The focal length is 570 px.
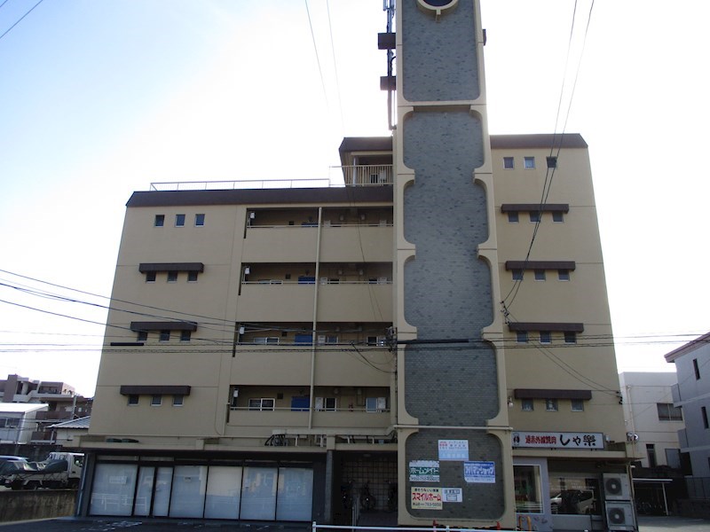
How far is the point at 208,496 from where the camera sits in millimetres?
26875

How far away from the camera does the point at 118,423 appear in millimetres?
27859

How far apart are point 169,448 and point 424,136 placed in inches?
714

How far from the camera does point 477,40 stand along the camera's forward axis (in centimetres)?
2641

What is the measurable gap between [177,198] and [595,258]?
22223 mm

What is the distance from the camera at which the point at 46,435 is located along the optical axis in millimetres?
57125

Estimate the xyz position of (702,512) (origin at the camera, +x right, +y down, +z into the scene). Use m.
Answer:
(20.82, 14.81, 34.38)

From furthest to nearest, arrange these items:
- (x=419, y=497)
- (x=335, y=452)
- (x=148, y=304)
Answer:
1. (x=148, y=304)
2. (x=335, y=452)
3. (x=419, y=497)

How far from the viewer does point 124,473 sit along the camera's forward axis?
27.4 meters

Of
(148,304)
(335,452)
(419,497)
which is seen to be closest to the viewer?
(419,497)

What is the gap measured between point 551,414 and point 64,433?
4108 centimetres

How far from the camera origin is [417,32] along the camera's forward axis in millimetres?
27078

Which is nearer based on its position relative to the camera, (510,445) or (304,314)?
(510,445)

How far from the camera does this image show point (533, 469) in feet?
80.9

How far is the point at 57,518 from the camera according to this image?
2669 centimetres

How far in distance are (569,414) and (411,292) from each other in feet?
33.9

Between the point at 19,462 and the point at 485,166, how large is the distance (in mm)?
29491

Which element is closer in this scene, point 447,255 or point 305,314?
point 447,255

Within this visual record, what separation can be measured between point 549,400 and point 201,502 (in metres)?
16.9

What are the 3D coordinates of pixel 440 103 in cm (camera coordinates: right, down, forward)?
(376, -714, 2516)

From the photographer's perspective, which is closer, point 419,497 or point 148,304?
point 419,497

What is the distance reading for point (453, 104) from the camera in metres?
25.1

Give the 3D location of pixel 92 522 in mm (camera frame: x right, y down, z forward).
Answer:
(-11266, 11038, 24641)
